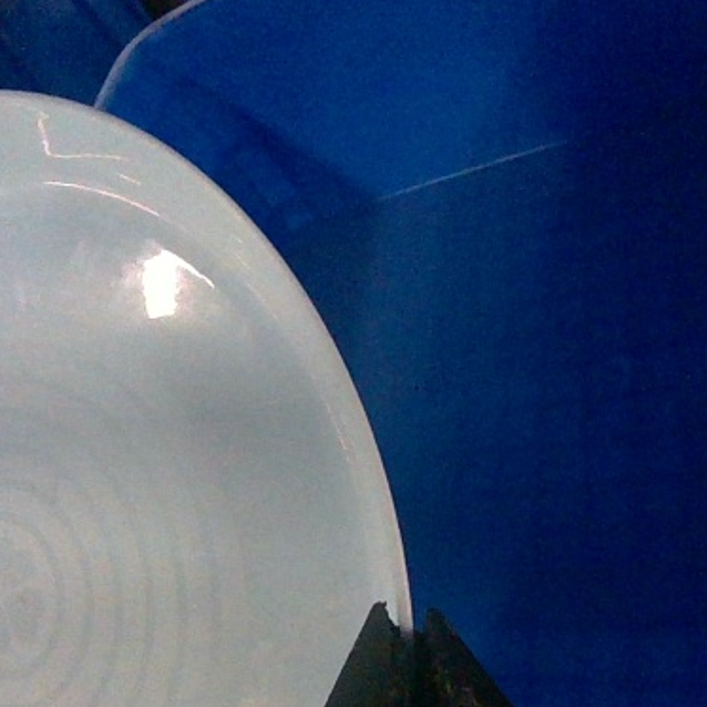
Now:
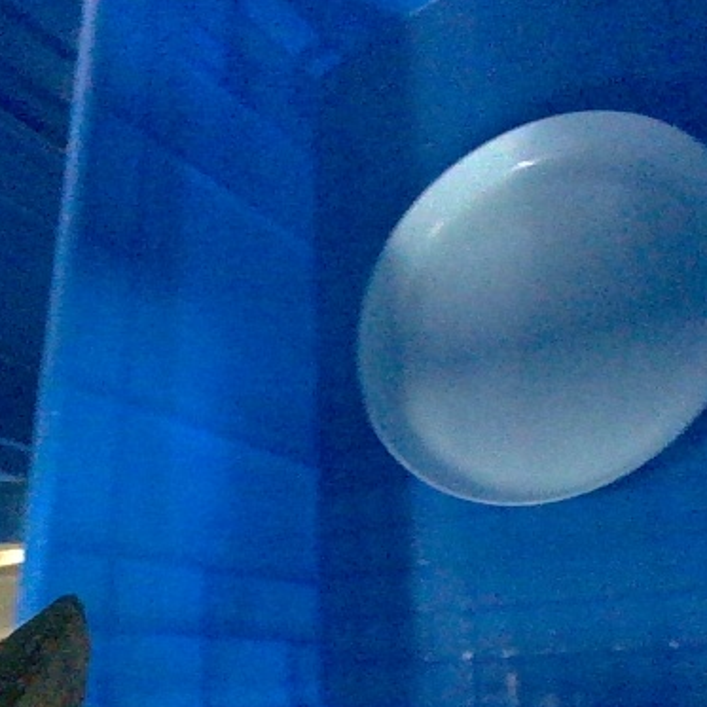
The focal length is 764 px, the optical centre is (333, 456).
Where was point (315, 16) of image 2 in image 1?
[296, 177]
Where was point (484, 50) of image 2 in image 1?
[434, 242]
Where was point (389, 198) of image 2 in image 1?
hidden
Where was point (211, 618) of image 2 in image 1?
out of view
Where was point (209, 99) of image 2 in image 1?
hidden
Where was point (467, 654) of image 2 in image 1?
out of view
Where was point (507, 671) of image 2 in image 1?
out of view
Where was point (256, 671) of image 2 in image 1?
out of view
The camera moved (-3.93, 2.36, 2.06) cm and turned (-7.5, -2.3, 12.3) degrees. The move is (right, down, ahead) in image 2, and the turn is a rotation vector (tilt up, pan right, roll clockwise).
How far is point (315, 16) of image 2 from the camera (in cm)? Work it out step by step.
Match in image 1: (296, 177)
Lens distortion: small
Corrected for the turn = (296, 177) rotated by (7.5, 2.3, -12.3) degrees = (252, 71)
Parallax in x = 252 - 315 = -63 px
Pixels from centre = 252 - 333 = -81 px
Depth = (focal length * move right - pixels from centre * move ahead) / parallax = (764 * (-3.93) - (-81) * 2.06) / (-63) = (-3002.52 - (-166.86)) / (-63) = -2835.66 / (-63) = 45.0 cm
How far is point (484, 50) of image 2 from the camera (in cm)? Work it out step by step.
Match in image 1: (434, 242)
Lens distortion: small
Corrected for the turn = (434, 242) rotated by (7.5, 2.3, -12.3) degrees = (409, 107)
Parallax in x = 409 - 484 = -75 px
Pixels from centre = 409 - 333 = 76 px
Depth = (focal length * move right - pixels from centre * move ahead) / parallax = (764 * (-3.93) - 76 * 2.06) / (-75) = (-3002.52 - 156.56) / (-75) = -3159.08 / (-75) = 42.1 cm
